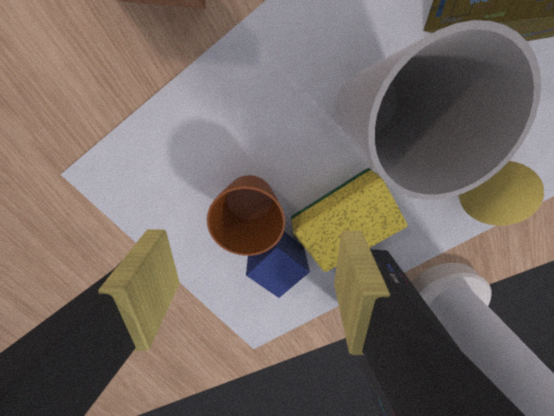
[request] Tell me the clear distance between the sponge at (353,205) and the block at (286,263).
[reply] Approx. 0.7 cm
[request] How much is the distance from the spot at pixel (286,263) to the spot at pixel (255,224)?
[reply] Approx. 4.6 cm
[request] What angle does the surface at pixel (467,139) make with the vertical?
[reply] Approx. 6 deg
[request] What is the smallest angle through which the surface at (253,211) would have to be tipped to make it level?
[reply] Approx. 0 deg
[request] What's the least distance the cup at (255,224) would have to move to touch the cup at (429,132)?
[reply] Approx. 6.8 cm
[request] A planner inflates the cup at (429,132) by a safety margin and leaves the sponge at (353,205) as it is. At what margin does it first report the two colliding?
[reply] Approx. 2.5 cm
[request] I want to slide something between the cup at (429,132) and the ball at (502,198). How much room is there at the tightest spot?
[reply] Approx. 7.8 cm
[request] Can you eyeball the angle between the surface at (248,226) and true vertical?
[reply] Approx. 10 deg
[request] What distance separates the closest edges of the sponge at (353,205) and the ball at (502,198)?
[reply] Approx. 5.2 cm
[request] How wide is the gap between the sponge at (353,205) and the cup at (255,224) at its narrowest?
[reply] Approx. 1.8 cm
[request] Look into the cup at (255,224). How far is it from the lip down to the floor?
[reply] Approx. 4.7 cm
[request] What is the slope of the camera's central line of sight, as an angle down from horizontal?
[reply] Approx. 65 deg
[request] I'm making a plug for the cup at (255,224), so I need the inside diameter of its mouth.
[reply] Approx. 5.8 cm
